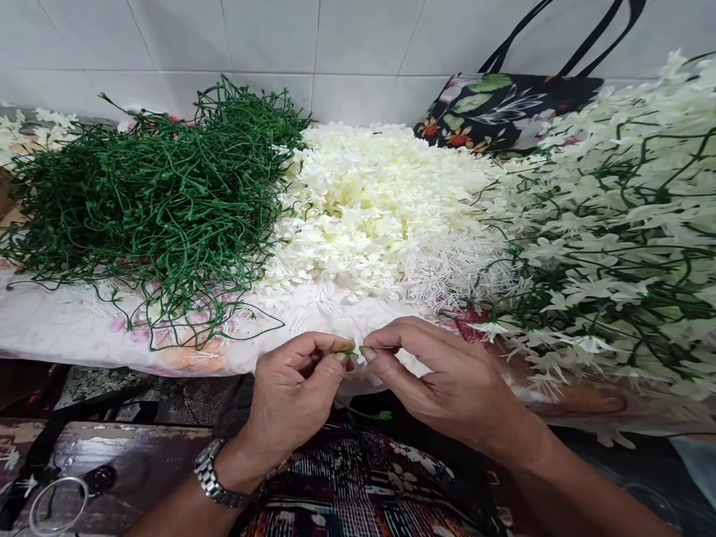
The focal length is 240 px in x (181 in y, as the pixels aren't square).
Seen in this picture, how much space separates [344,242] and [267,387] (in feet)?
0.635

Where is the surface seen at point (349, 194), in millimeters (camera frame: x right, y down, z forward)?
(-13, -121, 303)

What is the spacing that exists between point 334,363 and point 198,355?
136mm

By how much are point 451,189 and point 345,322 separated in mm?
287

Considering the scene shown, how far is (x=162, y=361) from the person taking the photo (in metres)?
0.182

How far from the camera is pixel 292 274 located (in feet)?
0.847

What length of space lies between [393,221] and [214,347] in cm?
26.5

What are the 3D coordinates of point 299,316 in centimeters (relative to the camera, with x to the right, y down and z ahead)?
(-6.2, 6.9, 24.4)

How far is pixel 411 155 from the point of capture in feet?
1.092

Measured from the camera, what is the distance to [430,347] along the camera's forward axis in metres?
0.162

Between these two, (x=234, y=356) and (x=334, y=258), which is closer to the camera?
(x=234, y=356)

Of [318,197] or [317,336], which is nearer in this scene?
[317,336]

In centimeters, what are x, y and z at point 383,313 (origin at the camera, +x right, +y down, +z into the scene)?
(2.4, 6.6, 27.7)

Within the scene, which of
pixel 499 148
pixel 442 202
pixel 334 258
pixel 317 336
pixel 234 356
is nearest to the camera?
pixel 317 336

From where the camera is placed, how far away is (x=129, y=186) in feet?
0.641

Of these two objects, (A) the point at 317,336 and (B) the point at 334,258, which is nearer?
(A) the point at 317,336

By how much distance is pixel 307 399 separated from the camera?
0.465 feet

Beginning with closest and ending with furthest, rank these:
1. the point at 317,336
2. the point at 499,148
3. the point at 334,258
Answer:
the point at 317,336 < the point at 334,258 < the point at 499,148

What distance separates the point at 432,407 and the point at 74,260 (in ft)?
1.311

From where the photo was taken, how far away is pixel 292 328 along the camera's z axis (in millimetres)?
234

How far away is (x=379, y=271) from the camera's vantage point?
276 millimetres

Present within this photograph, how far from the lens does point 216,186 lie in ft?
0.713

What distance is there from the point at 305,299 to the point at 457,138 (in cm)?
46.5
